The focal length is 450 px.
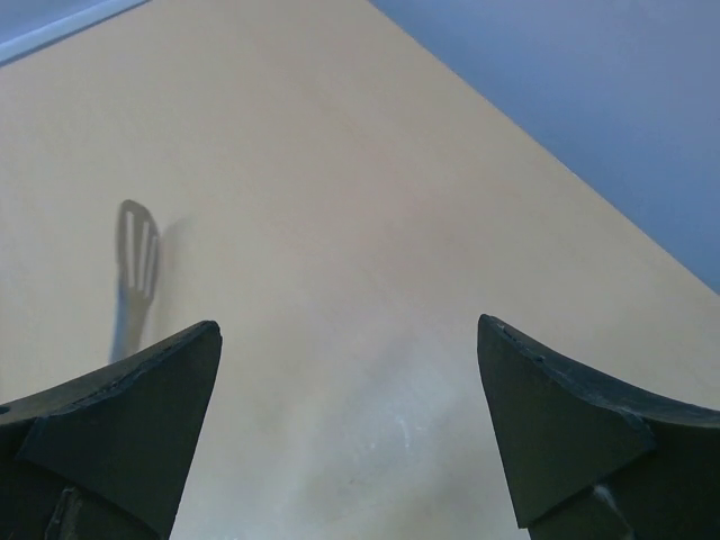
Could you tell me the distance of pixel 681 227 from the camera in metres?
0.28

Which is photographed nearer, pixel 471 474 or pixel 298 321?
pixel 471 474

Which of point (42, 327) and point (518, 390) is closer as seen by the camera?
point (518, 390)

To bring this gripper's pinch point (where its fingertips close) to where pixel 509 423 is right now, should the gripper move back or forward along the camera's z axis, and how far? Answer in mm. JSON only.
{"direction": "back", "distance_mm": 30}

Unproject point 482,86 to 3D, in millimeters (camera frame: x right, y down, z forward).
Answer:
(94, -147, 348)

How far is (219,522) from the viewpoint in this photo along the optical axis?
21.0 cm

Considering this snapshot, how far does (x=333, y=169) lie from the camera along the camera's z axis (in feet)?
1.00

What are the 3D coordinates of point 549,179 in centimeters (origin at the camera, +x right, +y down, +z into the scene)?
(12.3, -6.1, 29.0)

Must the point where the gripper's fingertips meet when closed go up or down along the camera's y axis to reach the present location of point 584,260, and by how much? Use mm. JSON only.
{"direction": "up", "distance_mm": 27}

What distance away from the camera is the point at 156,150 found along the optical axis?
32.7 centimetres

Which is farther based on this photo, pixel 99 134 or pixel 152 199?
pixel 99 134

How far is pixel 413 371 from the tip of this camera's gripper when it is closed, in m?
0.10

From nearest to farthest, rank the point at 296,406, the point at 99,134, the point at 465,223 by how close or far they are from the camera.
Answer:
the point at 296,406 < the point at 465,223 < the point at 99,134

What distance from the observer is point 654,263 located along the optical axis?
0.26m

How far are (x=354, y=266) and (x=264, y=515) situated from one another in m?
0.14

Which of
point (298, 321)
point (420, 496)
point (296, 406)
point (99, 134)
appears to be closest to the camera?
point (420, 496)

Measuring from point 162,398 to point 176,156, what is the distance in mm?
258

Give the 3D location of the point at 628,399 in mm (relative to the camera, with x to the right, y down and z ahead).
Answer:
(48, 23, 80)

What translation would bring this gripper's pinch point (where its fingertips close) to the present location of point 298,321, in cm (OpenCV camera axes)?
(-3.1, 0.8, 10.6)

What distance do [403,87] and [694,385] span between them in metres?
0.27

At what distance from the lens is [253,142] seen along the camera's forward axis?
1.060 ft

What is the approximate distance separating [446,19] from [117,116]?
0.888 feet

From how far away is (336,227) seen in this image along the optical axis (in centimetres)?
28.3

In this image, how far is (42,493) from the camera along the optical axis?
2.68 inches

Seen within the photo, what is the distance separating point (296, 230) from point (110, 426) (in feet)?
0.68

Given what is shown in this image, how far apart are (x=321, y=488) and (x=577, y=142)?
0.27 meters

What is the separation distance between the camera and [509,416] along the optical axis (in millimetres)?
119
